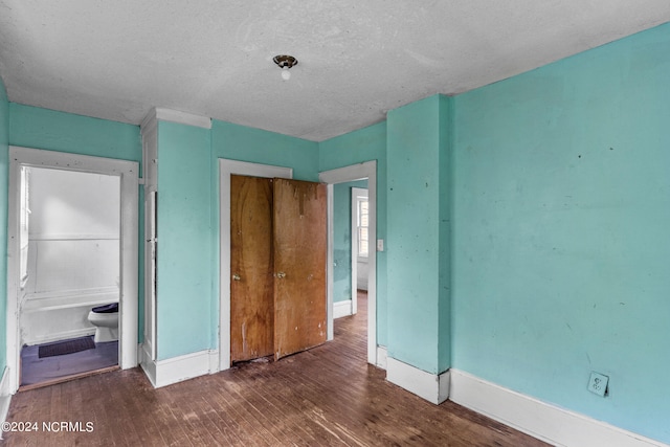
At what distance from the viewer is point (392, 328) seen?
287 centimetres

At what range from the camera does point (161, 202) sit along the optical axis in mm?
2826

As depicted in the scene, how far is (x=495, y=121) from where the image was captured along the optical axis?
7.73ft

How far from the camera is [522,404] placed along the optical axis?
2.17 meters

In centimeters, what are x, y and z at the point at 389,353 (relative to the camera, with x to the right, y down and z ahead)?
(48, 113, 288)

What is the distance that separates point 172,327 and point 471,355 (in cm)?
247

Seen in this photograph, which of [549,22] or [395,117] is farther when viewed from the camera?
[395,117]

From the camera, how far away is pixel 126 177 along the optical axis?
311cm

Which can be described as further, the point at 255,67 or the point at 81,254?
the point at 81,254

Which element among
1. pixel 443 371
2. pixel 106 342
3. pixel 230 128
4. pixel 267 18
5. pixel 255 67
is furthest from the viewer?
pixel 106 342

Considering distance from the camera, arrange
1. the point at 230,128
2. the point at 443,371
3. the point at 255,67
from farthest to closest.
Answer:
1. the point at 230,128
2. the point at 443,371
3. the point at 255,67

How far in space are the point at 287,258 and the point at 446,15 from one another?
2.52m

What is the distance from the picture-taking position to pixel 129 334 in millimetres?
3125

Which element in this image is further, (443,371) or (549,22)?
(443,371)

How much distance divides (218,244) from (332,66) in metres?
1.93

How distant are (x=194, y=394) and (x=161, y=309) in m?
0.74

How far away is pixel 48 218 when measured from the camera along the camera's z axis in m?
3.94

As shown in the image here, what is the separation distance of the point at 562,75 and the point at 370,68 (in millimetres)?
1184

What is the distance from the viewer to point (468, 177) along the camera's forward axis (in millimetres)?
2516

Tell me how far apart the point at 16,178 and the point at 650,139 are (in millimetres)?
4316

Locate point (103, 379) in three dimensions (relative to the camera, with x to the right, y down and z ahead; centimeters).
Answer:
(-202, 136, 289)

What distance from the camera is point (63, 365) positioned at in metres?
3.16

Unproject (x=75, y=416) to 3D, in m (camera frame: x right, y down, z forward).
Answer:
(-1.82, 1.35, 2.33)
